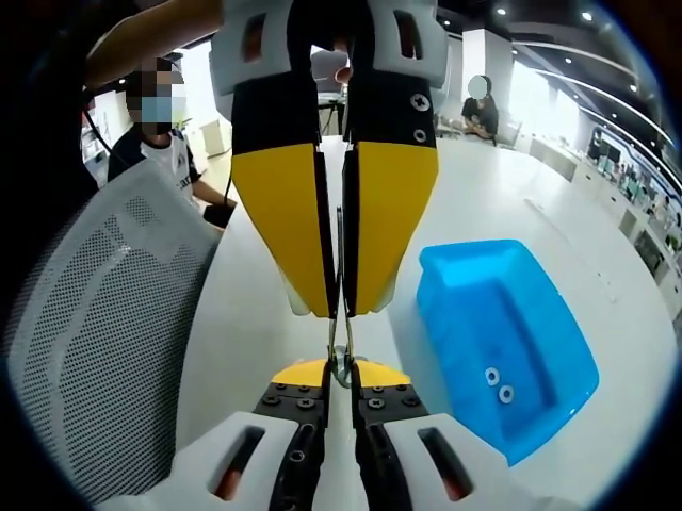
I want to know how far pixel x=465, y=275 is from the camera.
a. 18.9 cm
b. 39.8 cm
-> a
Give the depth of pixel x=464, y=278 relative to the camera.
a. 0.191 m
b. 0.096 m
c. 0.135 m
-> a
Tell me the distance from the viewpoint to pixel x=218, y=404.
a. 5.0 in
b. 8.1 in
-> a
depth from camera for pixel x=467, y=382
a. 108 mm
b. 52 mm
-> a
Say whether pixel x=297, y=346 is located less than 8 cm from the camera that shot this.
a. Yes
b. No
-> b
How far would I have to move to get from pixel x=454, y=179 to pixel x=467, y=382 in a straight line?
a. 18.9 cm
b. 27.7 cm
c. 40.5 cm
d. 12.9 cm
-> c
